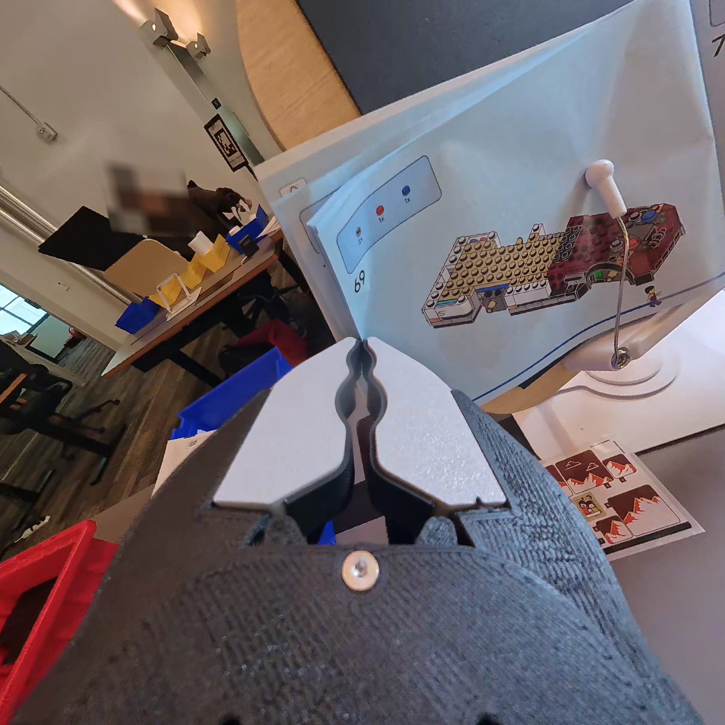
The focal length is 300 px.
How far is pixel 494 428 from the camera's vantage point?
8.3cm

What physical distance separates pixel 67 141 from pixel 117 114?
0.621 meters

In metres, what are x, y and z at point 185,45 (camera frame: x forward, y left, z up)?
(4.236, 2.464, 4.415)

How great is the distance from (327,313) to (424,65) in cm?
10.9

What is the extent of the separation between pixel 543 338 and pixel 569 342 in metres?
0.016

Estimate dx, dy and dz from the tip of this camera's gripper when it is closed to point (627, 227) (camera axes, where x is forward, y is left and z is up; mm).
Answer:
(1, -127, 55)

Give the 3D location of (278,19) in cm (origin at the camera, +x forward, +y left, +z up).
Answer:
(11.2, 3.1, 12.6)

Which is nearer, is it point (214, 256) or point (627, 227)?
point (627, 227)

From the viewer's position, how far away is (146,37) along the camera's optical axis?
306.9 centimetres

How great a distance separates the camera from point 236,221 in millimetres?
1920

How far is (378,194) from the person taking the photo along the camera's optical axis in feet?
0.402

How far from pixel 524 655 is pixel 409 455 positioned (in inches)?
1.53

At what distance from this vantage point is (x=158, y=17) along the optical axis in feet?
9.916

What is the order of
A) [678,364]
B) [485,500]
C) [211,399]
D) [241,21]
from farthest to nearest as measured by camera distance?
[211,399] → [678,364] → [241,21] → [485,500]

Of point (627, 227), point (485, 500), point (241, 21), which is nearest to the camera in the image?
point (485, 500)

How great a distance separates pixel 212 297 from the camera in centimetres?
147.8

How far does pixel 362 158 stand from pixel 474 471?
0.386 feet

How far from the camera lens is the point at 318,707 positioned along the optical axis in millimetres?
37

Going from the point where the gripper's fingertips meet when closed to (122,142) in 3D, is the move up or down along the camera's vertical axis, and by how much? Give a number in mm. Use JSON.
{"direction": "up", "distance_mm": 2353}

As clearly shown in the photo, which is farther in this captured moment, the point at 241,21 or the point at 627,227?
the point at 627,227

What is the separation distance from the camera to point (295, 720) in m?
0.036

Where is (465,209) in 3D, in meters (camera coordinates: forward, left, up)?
(0.132, -0.045, 0.066)

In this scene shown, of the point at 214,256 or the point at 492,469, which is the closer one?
the point at 492,469

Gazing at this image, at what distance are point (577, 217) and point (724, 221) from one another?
7.2 cm

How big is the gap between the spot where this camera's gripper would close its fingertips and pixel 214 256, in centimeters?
184.3

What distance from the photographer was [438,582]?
1.91 inches

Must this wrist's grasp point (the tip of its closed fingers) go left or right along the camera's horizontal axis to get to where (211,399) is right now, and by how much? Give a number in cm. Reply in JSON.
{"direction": "left", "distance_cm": 25.1}
